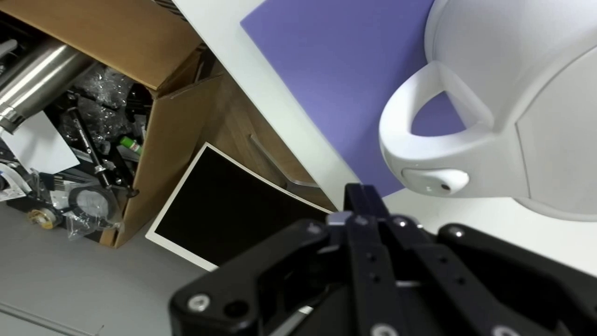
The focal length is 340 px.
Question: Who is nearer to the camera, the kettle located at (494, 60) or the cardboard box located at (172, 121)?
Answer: the kettle

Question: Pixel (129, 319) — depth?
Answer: 85.5 centimeters

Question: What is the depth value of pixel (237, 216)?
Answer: 104.2 centimeters

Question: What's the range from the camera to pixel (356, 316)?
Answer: 7.3 centimeters

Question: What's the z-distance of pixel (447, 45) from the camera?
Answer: 25.0 centimeters

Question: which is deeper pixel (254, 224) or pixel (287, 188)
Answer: pixel (287, 188)

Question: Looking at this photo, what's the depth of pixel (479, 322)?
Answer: 7.2 centimeters

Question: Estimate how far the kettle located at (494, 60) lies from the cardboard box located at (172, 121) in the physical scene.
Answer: 72.2 centimeters

